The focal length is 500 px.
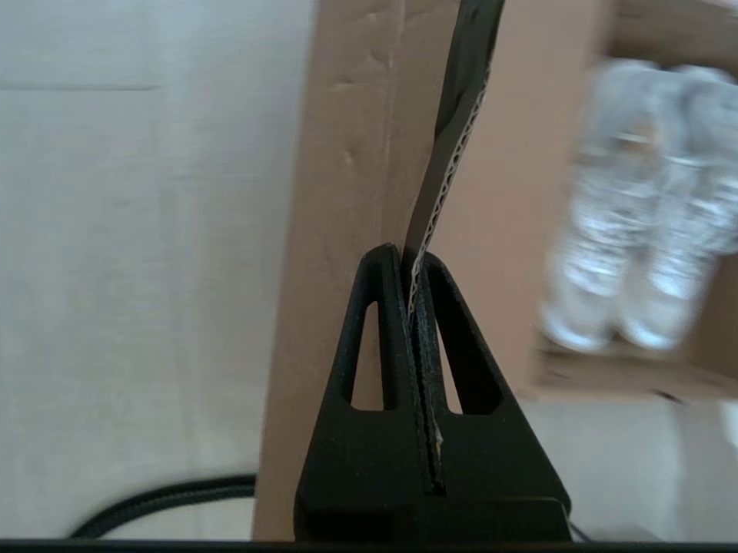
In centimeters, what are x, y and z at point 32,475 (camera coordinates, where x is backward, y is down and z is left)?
(-49.1, 20.1, 34.0)

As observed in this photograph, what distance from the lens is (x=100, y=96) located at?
1.460ft

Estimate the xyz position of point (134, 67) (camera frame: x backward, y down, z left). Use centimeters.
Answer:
(-44.9, -18.9, 21.2)

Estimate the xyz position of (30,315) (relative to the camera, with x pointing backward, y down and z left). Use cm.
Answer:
(-46.4, 3.7, 32.2)

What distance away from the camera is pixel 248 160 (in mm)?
488

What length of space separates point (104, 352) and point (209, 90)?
27.6cm

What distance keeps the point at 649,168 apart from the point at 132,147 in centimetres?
45.6

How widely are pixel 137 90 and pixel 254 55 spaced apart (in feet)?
0.365

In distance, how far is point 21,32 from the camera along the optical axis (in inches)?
16.58

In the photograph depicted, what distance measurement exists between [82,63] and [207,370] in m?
0.310

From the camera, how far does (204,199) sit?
484 millimetres

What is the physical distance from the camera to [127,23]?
44.1cm

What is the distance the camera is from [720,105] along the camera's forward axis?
0.426 metres

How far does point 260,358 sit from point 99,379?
160 millimetres

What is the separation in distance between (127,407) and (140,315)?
0.323ft

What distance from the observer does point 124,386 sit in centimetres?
49.9

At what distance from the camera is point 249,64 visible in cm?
47.3

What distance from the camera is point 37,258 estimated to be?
1.498 feet
